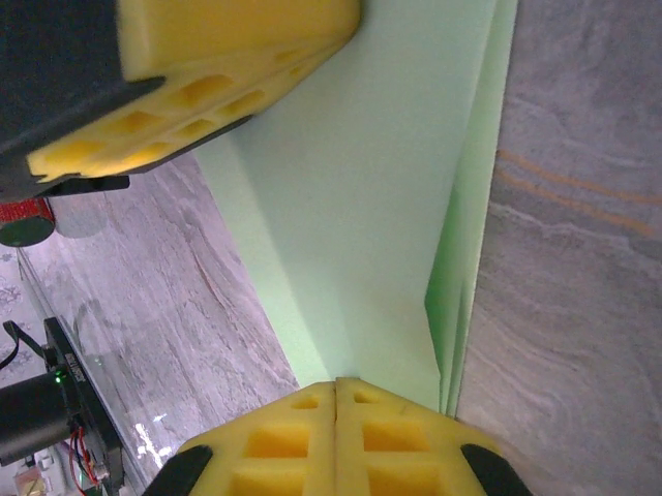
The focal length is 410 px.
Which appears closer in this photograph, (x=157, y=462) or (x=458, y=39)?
(x=458, y=39)

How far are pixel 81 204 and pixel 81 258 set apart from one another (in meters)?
0.049

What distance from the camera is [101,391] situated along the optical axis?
315mm

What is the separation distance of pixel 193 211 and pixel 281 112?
58mm

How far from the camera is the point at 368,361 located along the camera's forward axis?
3.49 inches

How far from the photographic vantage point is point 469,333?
0.227ft

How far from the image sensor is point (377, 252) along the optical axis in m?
0.081

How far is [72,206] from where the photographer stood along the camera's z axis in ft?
0.871

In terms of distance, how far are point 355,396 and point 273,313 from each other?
0.127 ft

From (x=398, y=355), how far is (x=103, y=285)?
0.225 meters

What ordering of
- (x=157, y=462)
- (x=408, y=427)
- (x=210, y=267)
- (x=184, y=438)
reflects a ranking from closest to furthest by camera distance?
(x=408, y=427) < (x=210, y=267) < (x=184, y=438) < (x=157, y=462)

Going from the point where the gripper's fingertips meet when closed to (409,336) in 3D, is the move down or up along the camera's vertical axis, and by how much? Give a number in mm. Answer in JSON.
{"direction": "up", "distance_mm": 18}

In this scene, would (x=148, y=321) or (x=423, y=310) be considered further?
(x=148, y=321)

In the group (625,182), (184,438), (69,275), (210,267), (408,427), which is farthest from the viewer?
(69,275)

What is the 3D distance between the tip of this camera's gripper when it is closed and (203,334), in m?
0.076

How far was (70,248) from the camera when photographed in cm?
29.7

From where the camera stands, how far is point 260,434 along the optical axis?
0.071 metres

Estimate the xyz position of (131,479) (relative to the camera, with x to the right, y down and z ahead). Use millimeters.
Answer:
(-152, 175, 302)

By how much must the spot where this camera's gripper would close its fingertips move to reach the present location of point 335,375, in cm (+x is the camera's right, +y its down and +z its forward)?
(0.0, -0.4, 0.5)

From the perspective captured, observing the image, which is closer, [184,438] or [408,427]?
[408,427]

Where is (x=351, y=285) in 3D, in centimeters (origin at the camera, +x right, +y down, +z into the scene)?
(0.4, 0.8, 8.8)

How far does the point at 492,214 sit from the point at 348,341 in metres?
0.045

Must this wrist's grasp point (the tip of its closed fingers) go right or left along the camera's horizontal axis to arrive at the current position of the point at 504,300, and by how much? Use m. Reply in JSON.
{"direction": "right", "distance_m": 0.026}

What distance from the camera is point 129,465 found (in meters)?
0.297

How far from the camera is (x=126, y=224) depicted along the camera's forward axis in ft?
0.627

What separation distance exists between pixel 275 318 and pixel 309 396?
33 mm

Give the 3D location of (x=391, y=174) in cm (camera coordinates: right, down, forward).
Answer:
(1.1, -1.4, 7.5)
